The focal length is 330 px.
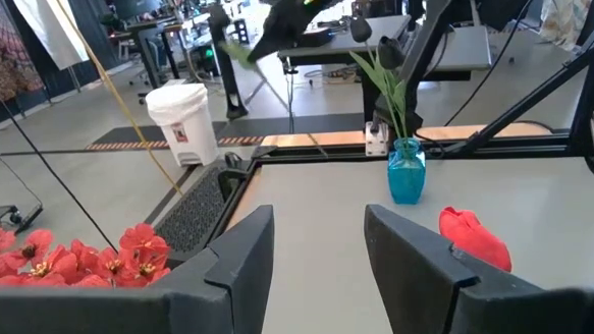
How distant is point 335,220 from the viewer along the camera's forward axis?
2.114 feet

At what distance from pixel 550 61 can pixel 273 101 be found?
2865 mm

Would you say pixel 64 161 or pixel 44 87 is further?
pixel 44 87

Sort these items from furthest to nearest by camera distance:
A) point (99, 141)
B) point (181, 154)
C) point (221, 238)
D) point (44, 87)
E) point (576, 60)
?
point (44, 87)
point (99, 141)
point (181, 154)
point (576, 60)
point (221, 238)

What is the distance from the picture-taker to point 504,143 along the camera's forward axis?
764 mm

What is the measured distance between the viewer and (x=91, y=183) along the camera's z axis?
2.627 m

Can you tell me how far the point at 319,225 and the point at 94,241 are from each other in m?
1.914

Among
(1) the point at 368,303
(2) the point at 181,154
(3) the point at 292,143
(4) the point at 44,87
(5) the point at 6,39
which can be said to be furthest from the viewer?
(4) the point at 44,87

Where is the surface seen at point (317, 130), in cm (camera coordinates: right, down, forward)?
(17.3, -31.2, 286.0)

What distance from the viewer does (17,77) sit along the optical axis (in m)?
4.011

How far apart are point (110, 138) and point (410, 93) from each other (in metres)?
3.431

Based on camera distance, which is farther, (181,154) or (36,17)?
(36,17)

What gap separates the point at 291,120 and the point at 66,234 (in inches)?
75.94

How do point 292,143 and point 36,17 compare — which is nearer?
point 292,143

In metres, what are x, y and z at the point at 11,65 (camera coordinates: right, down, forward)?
(-3.507, -1.246, 3.933)

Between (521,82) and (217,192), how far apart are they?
3062 mm

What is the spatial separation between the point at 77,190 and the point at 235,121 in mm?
1490

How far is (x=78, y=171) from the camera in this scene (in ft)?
9.358

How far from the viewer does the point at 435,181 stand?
69.8 centimetres

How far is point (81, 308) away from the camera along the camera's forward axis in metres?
0.034

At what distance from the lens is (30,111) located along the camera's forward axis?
4386mm

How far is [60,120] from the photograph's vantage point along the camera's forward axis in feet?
13.562

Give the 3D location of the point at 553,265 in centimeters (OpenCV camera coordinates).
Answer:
(38.1, 14.6, 49.2)
